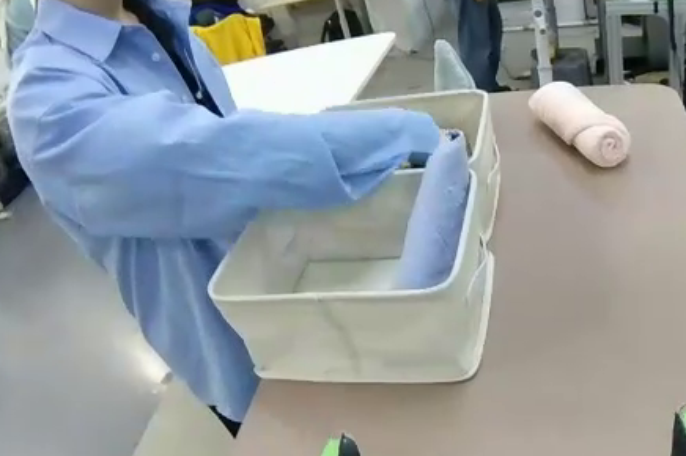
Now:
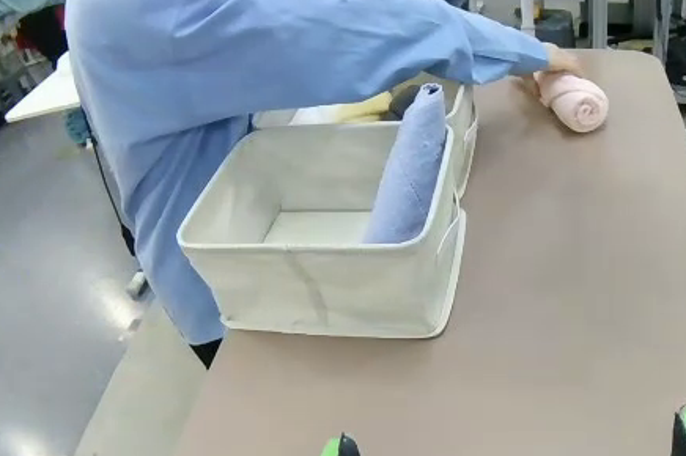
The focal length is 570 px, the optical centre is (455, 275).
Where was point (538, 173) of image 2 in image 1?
[563, 212]
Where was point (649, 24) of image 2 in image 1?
[664, 55]
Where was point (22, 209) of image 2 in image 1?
[52, 266]
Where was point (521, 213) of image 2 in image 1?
[547, 252]
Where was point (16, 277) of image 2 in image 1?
[48, 332]
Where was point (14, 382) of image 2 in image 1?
[49, 436]
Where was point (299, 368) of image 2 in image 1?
[334, 415]
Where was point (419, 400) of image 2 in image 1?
[454, 441]
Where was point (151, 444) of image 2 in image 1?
out of view
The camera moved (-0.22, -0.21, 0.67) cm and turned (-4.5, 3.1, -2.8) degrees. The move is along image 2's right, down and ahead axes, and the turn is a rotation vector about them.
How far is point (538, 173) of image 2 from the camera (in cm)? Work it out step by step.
Match in image 1: (563, 212)
Lens distortion: small
With the camera's turn undone = (563, 212) rotated by (4.5, -3.1, 2.8) degrees = (536, 172)
Disparity in x = 536 - 538 = -2 px, too small to triangulate
Depth ≈ 79.9 cm
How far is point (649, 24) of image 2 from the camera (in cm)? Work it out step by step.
Match in image 1: (664, 55)
Lens distortion: too large to triangulate
Depth ≈ 273.5 cm
